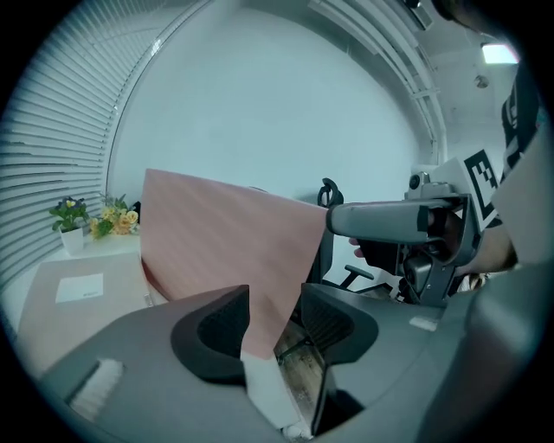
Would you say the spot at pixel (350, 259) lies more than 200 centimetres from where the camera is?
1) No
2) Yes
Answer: 1) No
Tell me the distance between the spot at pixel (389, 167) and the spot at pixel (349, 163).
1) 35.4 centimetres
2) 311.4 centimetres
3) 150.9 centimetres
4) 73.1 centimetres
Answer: 4) 73.1 centimetres
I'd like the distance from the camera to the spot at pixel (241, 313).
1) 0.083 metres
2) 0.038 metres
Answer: 1) 0.083 metres
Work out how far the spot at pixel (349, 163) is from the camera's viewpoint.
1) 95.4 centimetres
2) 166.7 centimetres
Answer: 1) 95.4 centimetres
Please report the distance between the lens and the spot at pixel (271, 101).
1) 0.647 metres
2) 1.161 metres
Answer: 1) 0.647 metres
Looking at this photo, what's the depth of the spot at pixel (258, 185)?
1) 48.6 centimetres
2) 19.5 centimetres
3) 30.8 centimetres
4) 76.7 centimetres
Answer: 4) 76.7 centimetres
